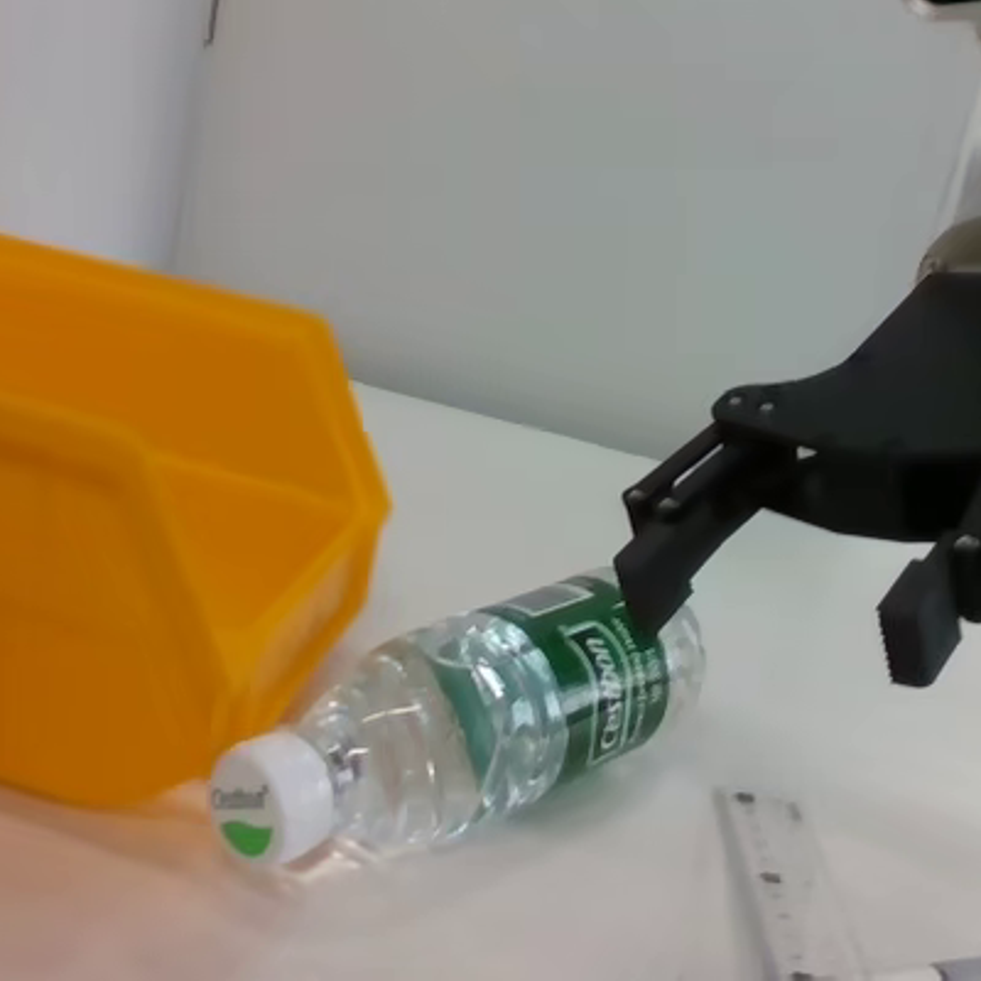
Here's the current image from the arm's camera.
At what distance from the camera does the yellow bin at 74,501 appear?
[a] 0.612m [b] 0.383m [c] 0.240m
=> b
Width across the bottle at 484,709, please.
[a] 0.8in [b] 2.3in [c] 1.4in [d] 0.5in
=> b
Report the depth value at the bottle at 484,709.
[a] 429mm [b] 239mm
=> a
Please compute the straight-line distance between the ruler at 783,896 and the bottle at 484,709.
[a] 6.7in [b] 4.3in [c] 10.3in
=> b
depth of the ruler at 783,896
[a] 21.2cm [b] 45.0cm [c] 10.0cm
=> b
